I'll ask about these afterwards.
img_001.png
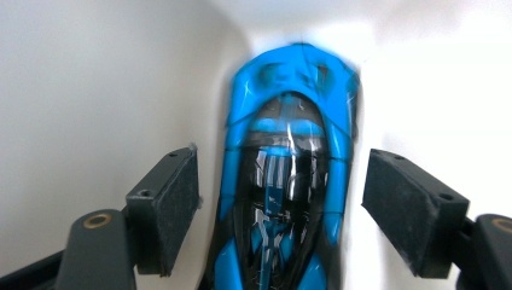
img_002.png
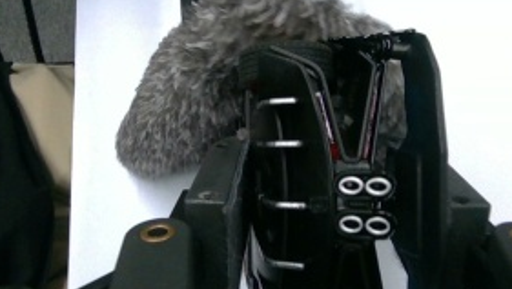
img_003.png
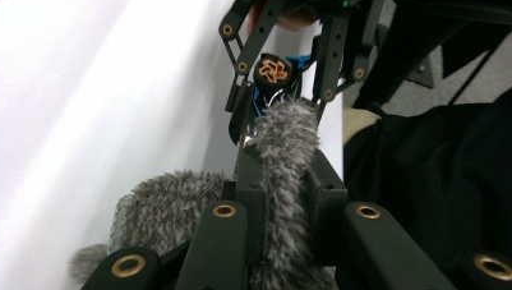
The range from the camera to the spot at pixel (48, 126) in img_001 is 7.6 in.
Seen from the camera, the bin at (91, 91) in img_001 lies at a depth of 7.5 in.
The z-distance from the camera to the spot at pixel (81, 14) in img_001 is 7.7 in.
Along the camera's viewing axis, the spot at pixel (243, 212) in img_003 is 2.8 in out.
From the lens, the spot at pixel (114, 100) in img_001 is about 7.3 in away.
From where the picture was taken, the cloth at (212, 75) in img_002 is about 5.4 in away.
